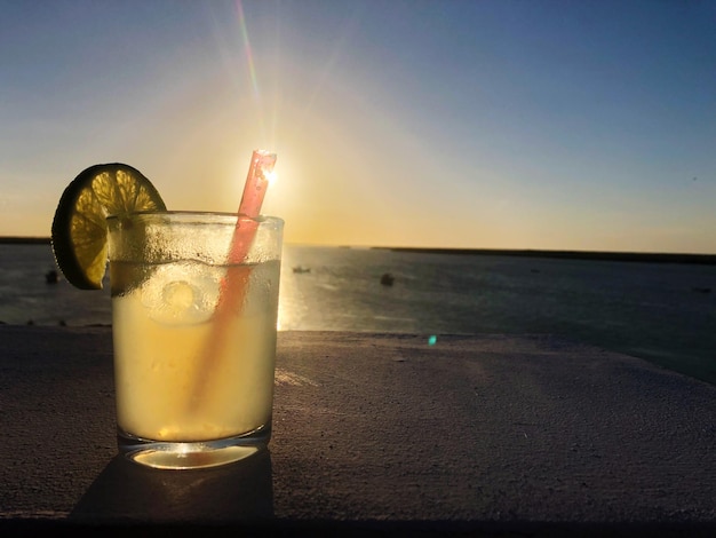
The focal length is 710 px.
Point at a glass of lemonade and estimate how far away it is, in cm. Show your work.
Location: (195, 335)
Edge pixels: (192, 466), (195, 212)
Size in the image = √((195 − 192)² + (466 − 212)²) = 254 px
Real size ≈ 9.9 cm
Distance from the camera = focal length × real size ÷ size in the image = 710 × 9.9 ÷ 254 = 27.7 cm
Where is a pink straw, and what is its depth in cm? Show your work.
Location: (233, 260)
Edge pixels: (192, 406), (265, 152)
Size in the image = √((265 − 192)² + (406 − 152)²) = 264 px
Real size ≈ 10.4 cm
Distance from the camera = focal length × real size ÷ size in the image = 710 × 10.4 ÷ 264 = 28.0 cm
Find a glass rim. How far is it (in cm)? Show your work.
Location: (195, 214)
Edge pixels: (108, 216), (281, 219)
Size in the image = √((281 − 108)² + (219 − 216)²) = 173 px
Real size ≈ 6.6 cm
Distance from the camera = focal length × real size ÷ size in the image = 710 × 6.6 ÷ 173 = 27.1 cm
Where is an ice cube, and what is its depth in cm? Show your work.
Location: (181, 293)
Edge pixels: (142, 301), (219, 285)
Size in the image = √((219 − 142)² + (301 − 285)²) = 79 px
Real size ≈ 3.1 cm
Distance from the camera = focal length × real size ÷ size in the image = 710 × 3.1 ÷ 79 = 27.9 cm
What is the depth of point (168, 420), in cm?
26.9
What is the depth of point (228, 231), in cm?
27.6
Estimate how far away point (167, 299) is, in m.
0.28
